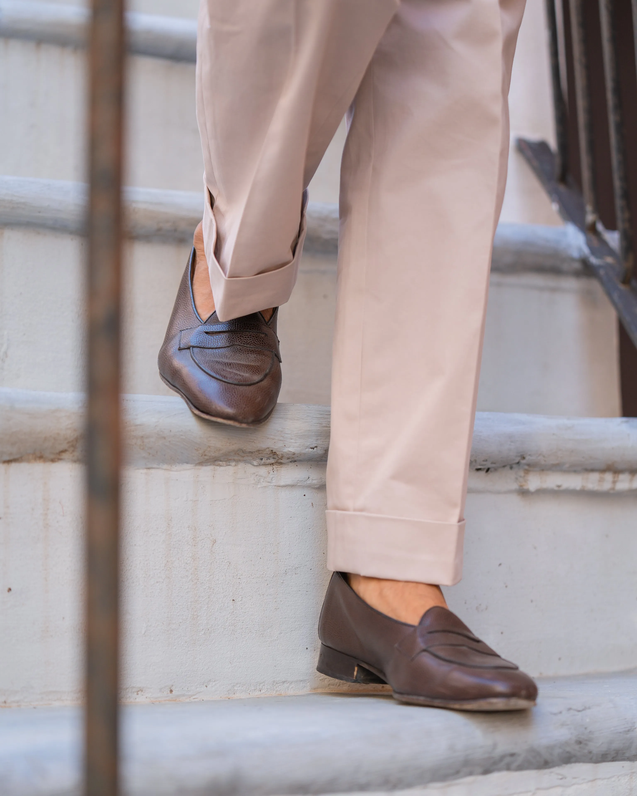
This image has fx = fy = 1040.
> Give the depth of the loafer heel relative to the camera.
116.6 centimetres
> Which is further into the scene, the point at <328, 240> or the trouser cuff located at <394, 547>?
The point at <328, 240>
> Is the point at <53, 373> further away from the camera than the shoe sole located at <375, 676>?
Yes
> Estimate how far the trouser cuff located at <394, 547> lies from the point at <328, 240> in the physical scene.
65.2 centimetres
> how far between the brown leather loafer located at <416, 657> and the loafer heel located at <344, 667>
11.0 centimetres
> For this image, determine the depth of the brown leather loafer located at <416, 657>.
109.1 centimetres
> How far is the point at <549, 650> from me, looking through this camera?
131.5 centimetres
